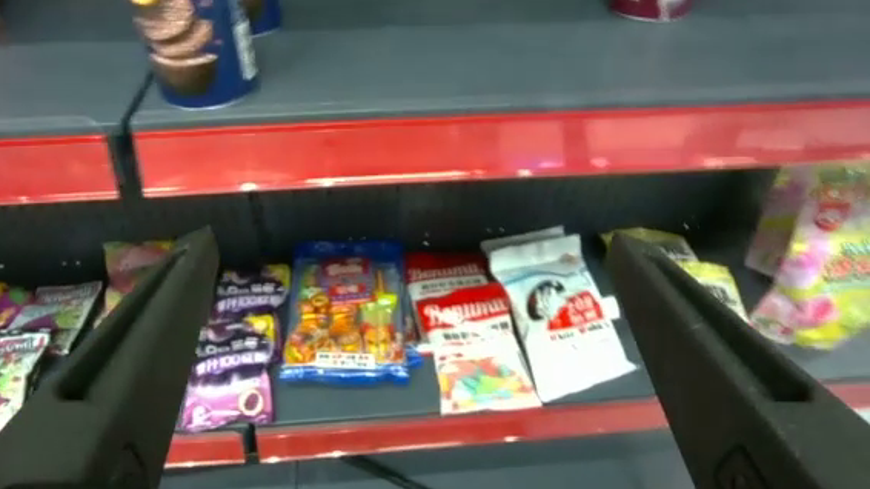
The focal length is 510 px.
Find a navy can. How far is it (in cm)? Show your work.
Pixel: (191, 20)
Edge pixels: (150, 52), (248, 22)
Apparent span = √((248 − 150)² + (52 − 22)²) = 102 px
Physical span ≈ 6.1 cm
Distance = focal length × physical span / apparent span = 510 × 6.1 / 102 = 30.5 cm
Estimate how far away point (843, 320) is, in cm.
65.5
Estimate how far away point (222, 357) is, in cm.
65.6
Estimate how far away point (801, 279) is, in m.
0.63
